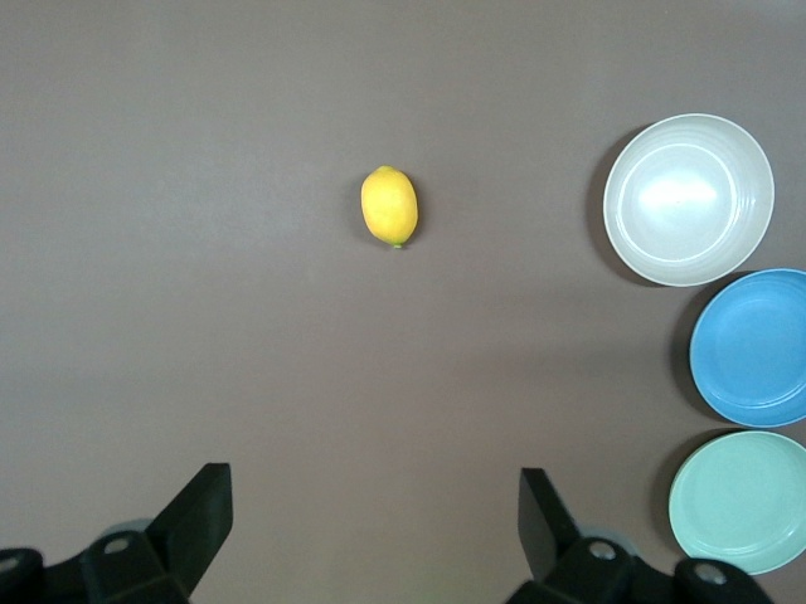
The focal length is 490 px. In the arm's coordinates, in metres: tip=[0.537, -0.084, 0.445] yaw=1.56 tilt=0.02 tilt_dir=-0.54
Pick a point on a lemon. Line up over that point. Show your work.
Lemon: pixel (387, 191)
Going straight down, the gripper lands at: (403, 318)
Gap right in the image ≈ -0.014 m
Gap up in the image ≈ 0.147 m
Image right, in the arm's axes = (cos(yaw), sin(yaw)) = (cos(1.56), sin(1.56)) = (0.011, 1.000)
Image up, in the arm's axes = (-sin(yaw), cos(yaw)) = (-1.000, 0.011)
Move = gap right × image right + gap up × image up = -0.014 × (0.011, 1.000) + 0.147 × (-1.000, 0.011) = (-0.147, -0.012) m
Target = tip + move = (0.537, -0.084) + (-0.147, -0.012) = (0.390, -0.096) m
Distance to move = √((-0.147)² + (-0.012)²) = 0.147 m
Lined up to begin with (within 0.02 m)? 0.147 ≥ 0.02, so no
